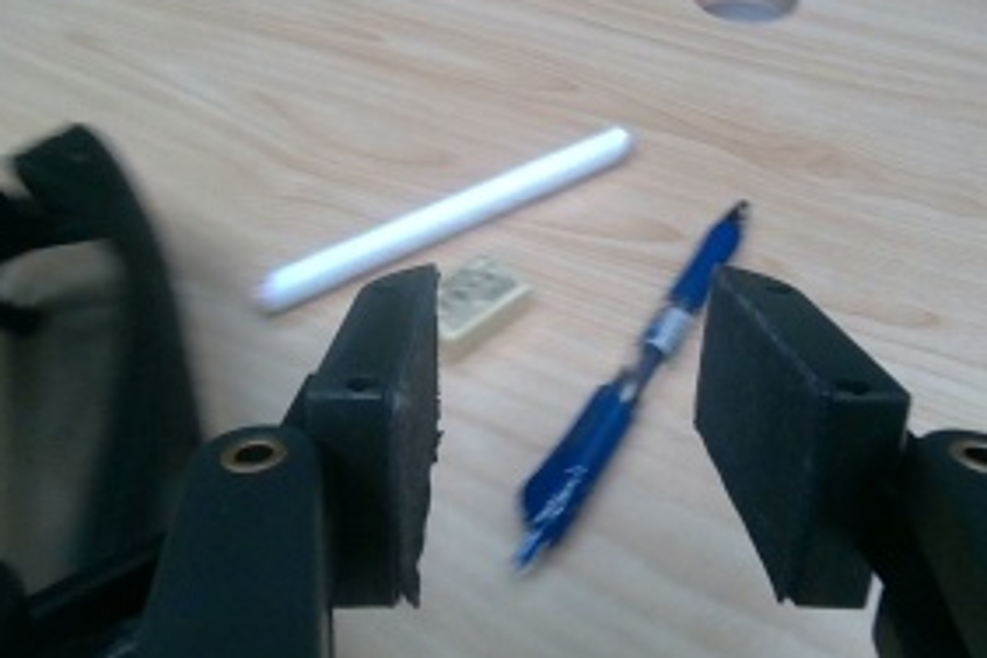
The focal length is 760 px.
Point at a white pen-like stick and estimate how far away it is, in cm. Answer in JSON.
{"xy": [299, 281], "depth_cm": 24.6}
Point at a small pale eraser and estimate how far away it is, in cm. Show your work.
Pixel: (484, 292)
Edges: (452, 275), (494, 331)
Span in the image = √((494 − 452)² + (331 − 275)²) = 70 px
Actual span ≈ 2.2 cm
Distance from the camera = focal length × actual span ÷ span in the image = 760 × 2.2 ÷ 70 = 23.9 cm
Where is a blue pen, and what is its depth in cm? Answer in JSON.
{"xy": [554, 491], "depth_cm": 19.7}
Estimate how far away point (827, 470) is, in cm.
7.5
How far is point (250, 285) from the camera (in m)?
0.258
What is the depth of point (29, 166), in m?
0.212
